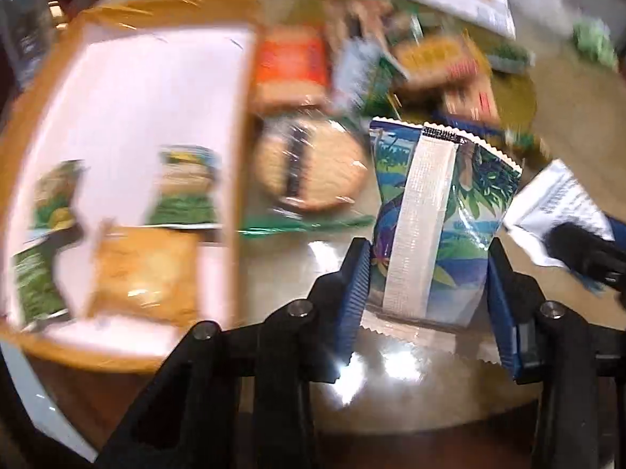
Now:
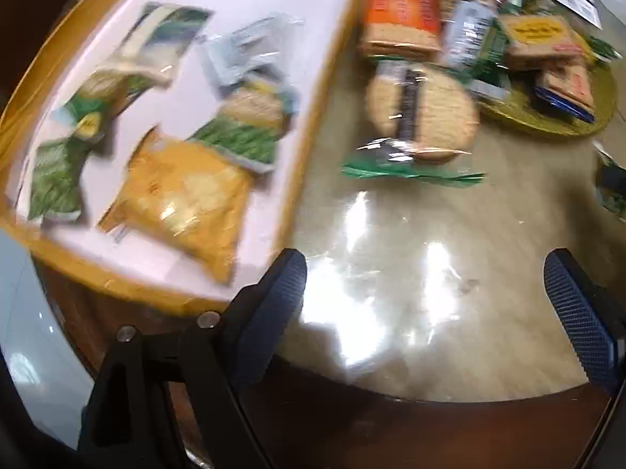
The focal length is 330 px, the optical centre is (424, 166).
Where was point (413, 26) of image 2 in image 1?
[299, 78]
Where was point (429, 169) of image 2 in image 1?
[324, 220]
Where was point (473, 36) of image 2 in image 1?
[362, 76]
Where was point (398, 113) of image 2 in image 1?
[285, 171]
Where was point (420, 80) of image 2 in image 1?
[304, 133]
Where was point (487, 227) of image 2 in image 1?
hidden
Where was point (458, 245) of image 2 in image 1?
hidden
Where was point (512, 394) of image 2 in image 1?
[452, 420]
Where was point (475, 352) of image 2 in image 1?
[403, 384]
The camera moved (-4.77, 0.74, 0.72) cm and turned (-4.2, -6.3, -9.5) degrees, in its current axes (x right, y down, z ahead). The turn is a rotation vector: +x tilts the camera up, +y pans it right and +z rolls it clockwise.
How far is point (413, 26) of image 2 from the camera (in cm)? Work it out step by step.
Match in image 1: (299, 78)
Lens distortion: too large to triangulate
Depth ≈ 23.0 cm
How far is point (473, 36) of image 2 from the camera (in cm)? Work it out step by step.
Match in image 1: (362, 76)
Lens distortion: too large to triangulate
Depth ≈ 24.1 cm
